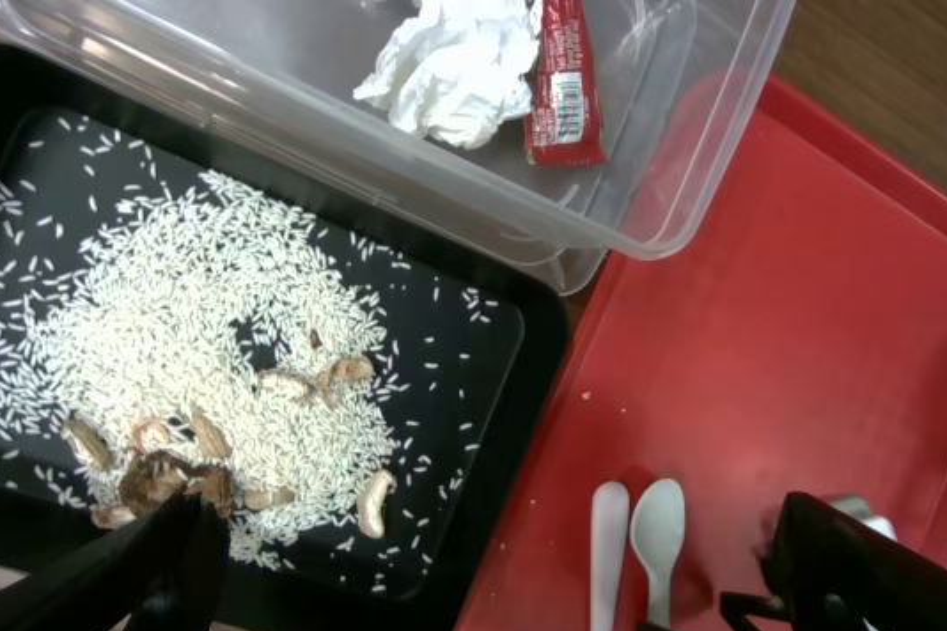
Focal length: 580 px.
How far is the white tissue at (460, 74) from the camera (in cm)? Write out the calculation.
Physical size ≈ 6.8 cm
Edge pixels: (371, 74), (524, 74)
Size in pixels = 524 − 371 = 153 px
Distance from the camera = focal length × physical size ÷ size in pixels = 580 × 6.8 ÷ 153 = 25.8 cm
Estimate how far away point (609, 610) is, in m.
0.317
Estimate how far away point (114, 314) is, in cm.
25.5
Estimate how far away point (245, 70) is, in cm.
17.5
